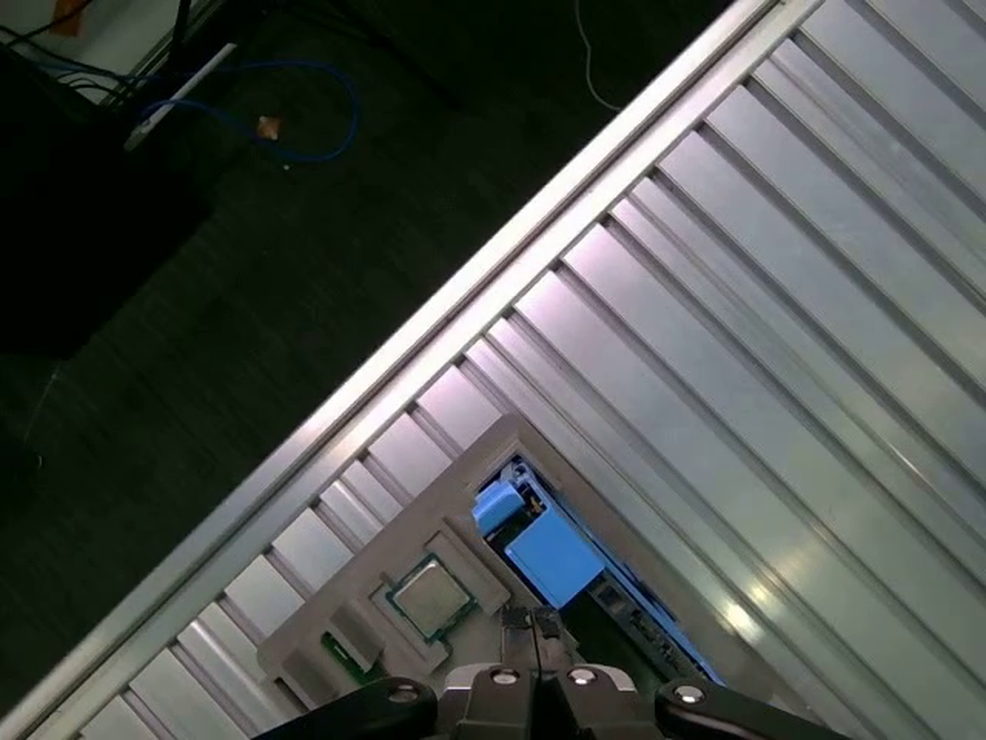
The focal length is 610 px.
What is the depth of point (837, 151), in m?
0.355
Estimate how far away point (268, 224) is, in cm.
118.5
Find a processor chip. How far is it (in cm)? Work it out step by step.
Position in the image: (429, 597)
Edge pixels: (408, 574), (454, 622)
Apparent span = √((454 − 408)² + (622 − 574)²) = 66 px
Real span ≈ 3.6 cm
Distance = focal length × real span / apparent span = 610 × 3.6 / 66 = 33.3 cm
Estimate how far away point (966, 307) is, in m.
0.347
